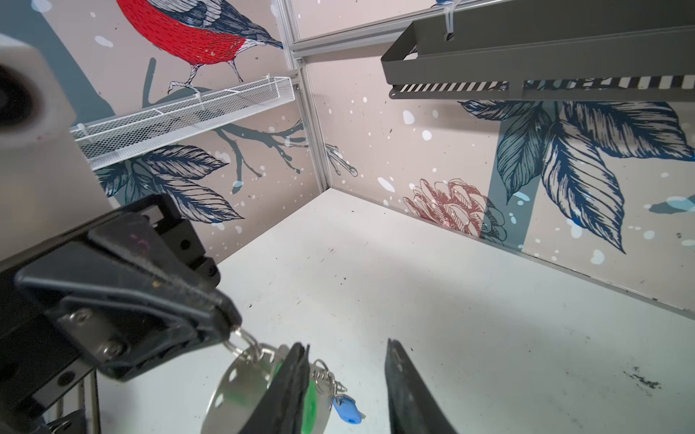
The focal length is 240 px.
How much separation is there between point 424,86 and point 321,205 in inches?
19.25

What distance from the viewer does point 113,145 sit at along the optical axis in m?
0.47

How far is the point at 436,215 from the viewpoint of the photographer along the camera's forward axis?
26.19 inches

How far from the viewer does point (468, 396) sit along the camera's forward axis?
342 millimetres

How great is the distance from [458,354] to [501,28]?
0.47m

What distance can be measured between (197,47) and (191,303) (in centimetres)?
67.9

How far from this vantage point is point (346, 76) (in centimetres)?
65.3

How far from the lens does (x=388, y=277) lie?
0.53m

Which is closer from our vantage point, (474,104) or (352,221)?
(474,104)

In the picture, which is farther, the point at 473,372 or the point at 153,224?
the point at 473,372

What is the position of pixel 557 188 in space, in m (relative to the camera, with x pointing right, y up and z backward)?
(0.390, 0.043, -0.451)

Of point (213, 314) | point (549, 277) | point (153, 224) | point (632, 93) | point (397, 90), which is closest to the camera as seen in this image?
point (213, 314)

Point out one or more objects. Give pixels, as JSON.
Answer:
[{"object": "green tag", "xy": [311, 394]}, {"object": "keyring", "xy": [241, 379]}, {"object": "blue tag", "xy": [348, 409]}]

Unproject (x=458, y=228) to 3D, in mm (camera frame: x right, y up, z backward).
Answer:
(290, -37, -632)

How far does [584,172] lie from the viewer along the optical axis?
41.4 cm

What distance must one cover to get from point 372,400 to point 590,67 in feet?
1.50

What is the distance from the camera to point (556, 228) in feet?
1.58

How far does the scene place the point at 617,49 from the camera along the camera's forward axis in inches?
8.84
